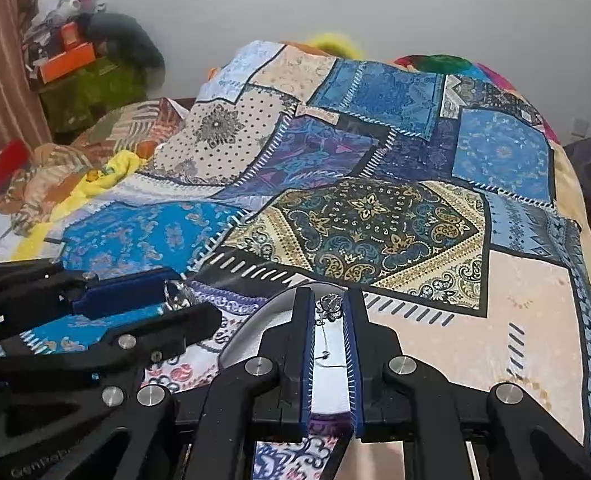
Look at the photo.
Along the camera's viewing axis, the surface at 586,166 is 97.5 centimetres out.
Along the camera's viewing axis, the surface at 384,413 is 7.1 centimetres out.
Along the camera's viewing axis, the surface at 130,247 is 34.3 centimetres out.
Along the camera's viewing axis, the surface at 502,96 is 58.7 centimetres out.
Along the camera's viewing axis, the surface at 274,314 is 23.1 centimetres out.
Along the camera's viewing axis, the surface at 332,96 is 67.1 centimetres out.
